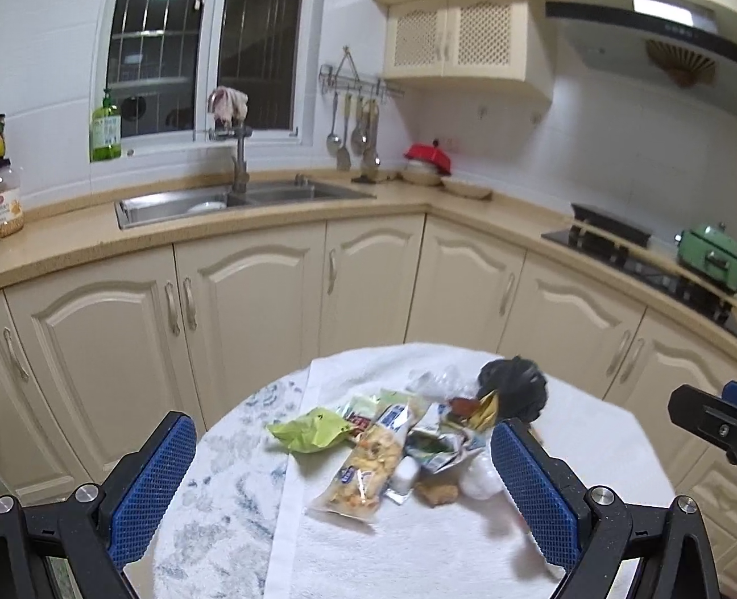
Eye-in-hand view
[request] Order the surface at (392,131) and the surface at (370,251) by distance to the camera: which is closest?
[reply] surface at (370,251)
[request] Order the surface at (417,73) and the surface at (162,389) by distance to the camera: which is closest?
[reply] surface at (162,389)
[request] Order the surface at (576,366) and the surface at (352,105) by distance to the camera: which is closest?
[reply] surface at (576,366)
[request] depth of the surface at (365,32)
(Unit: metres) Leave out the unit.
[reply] 1.54
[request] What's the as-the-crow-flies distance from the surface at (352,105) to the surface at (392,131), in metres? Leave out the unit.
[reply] 0.30
